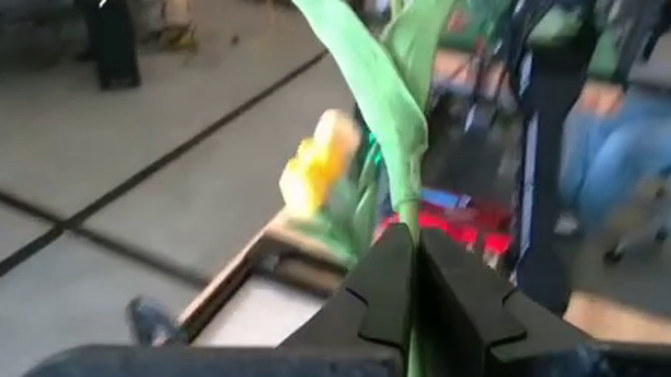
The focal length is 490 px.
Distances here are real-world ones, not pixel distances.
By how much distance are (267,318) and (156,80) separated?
118.86 inches

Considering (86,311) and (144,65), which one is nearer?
(86,311)

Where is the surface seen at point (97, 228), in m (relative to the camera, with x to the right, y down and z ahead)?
(-0.987, 0.164, 2.114)

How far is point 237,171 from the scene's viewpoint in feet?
8.24

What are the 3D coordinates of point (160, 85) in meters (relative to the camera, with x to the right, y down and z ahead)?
(-1.145, -0.683, 3.276)

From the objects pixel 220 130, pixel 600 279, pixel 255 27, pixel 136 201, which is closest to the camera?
pixel 600 279

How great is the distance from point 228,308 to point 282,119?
93.31 inches

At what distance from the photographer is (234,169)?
99.35 inches

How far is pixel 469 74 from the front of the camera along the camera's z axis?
153.8 centimetres

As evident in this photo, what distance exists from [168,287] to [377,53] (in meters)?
1.89

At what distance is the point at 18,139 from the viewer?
2651 millimetres

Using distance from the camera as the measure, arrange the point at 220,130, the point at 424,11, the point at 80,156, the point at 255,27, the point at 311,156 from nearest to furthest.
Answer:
1. the point at 424,11
2. the point at 311,156
3. the point at 80,156
4. the point at 220,130
5. the point at 255,27

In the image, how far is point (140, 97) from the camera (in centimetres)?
311.9

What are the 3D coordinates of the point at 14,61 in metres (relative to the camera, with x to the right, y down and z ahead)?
(-2.190, -0.876, 3.453)

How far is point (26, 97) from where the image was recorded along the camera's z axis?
304.5cm

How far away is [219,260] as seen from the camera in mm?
1989

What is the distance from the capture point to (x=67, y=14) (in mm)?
3508

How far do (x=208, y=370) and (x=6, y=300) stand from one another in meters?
2.11

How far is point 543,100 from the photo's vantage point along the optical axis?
49.5 cm

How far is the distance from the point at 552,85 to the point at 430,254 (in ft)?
1.54

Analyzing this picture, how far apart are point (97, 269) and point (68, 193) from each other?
56.1cm

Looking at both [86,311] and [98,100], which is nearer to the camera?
[86,311]

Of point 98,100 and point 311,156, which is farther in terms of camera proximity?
point 98,100
